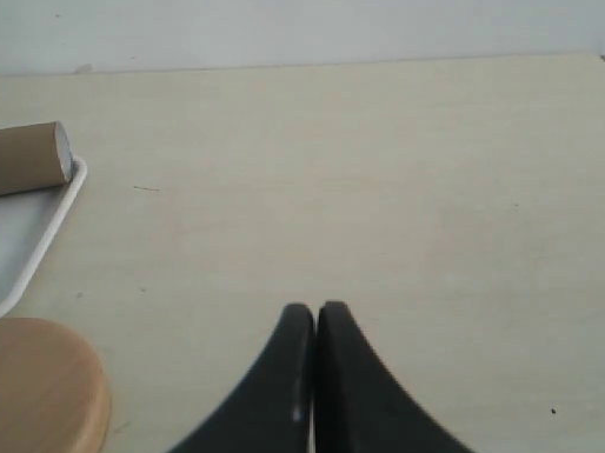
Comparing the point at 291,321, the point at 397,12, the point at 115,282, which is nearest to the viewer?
the point at 291,321

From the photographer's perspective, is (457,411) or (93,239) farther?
(93,239)

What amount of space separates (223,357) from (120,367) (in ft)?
0.182

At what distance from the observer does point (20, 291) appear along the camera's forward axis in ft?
1.226

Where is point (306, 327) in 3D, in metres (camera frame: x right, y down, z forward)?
(0.001, 0.018, 0.105)

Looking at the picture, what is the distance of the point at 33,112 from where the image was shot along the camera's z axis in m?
0.582

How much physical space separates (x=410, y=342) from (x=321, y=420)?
24.0 centimetres

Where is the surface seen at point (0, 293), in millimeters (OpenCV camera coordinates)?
(-190, 42, 378)

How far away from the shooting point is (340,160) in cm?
48.8

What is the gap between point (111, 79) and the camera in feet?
2.103

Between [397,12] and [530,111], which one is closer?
[530,111]

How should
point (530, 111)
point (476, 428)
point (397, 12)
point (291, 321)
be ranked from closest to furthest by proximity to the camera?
point (291, 321) → point (476, 428) → point (530, 111) → point (397, 12)

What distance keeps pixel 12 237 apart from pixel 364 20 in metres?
0.406

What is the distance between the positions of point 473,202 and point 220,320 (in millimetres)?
209

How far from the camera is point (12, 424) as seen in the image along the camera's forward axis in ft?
0.928

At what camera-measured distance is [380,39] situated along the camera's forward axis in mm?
632

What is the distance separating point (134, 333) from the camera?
1.138 feet

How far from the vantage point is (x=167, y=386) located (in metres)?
0.317

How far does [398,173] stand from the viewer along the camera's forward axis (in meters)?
0.470

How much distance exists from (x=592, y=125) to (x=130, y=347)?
43.5 cm

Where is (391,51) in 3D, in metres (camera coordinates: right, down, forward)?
(0.100, -0.198, 0.642)

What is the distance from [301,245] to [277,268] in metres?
0.029

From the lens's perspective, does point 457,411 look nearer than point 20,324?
Yes
